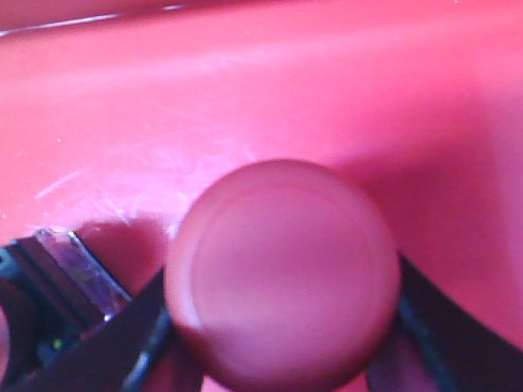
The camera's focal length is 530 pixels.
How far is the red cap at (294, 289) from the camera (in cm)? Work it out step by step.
Actual span ≈ 3.5 cm
Edges: (183, 220), (379, 342)
Span in the image = √((379 - 183)² + (342 - 220)²) = 231 px
Depth = focal length · actual span / span in the image = 530 · 3.5 / 231 = 8.0 cm
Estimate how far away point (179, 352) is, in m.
0.079
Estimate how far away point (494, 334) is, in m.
0.075
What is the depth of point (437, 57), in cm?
17.6
